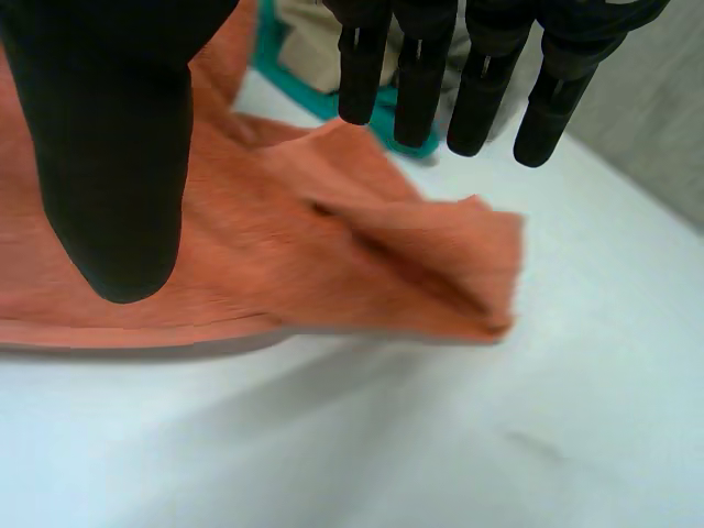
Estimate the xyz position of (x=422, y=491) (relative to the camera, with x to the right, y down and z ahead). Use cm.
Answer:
(3.8, 11.8, 21.9)

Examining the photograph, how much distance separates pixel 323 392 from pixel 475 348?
0.117 m

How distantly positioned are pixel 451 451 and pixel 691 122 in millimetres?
586

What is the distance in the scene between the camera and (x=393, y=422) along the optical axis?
240mm

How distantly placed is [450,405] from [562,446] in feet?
0.249

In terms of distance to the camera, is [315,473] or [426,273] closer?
[315,473]

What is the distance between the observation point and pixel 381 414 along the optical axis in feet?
0.790

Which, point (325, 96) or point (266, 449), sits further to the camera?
point (325, 96)

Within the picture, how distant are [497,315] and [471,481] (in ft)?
0.388

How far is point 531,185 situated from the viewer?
0.499 metres

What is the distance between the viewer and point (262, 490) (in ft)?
0.653

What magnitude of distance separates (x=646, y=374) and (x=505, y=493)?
0.604 feet

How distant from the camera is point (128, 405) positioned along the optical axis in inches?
8.13

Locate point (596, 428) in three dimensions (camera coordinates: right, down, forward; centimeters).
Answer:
(16.3, 11.1, 28.2)

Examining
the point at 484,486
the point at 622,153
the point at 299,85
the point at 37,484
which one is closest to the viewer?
the point at 37,484

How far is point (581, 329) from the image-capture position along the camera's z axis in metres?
0.346

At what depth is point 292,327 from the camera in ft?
0.854

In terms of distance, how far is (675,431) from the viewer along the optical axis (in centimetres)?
30.3

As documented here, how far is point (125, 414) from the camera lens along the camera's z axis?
20.4 cm

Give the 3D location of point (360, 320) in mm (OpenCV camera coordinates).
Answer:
(8, 38, 275)

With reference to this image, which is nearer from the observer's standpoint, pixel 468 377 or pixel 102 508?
pixel 102 508

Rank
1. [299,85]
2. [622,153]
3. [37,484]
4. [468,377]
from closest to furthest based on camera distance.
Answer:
[37,484] → [468,377] → [299,85] → [622,153]
